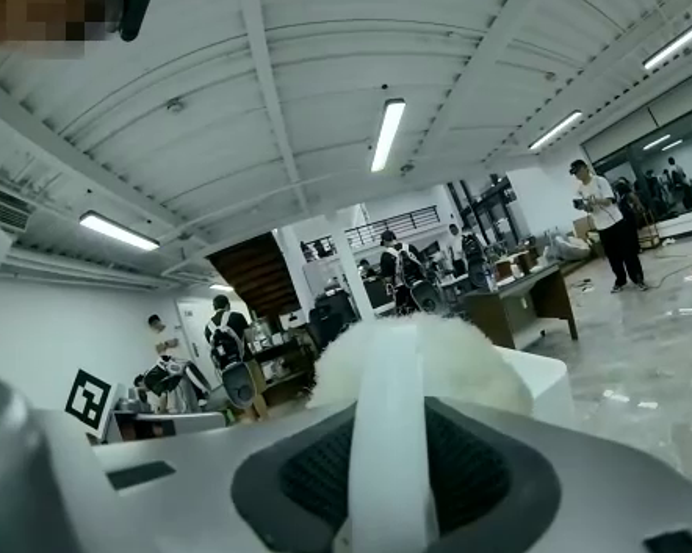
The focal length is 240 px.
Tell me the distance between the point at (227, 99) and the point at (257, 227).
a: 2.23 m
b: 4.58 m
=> a
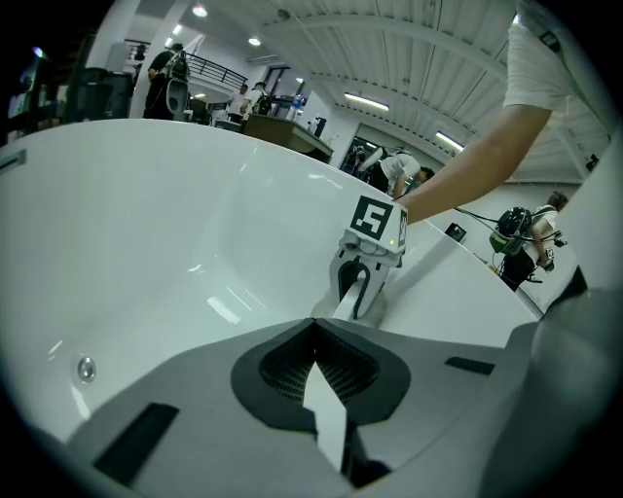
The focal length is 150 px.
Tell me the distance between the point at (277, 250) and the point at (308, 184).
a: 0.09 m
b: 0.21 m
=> b
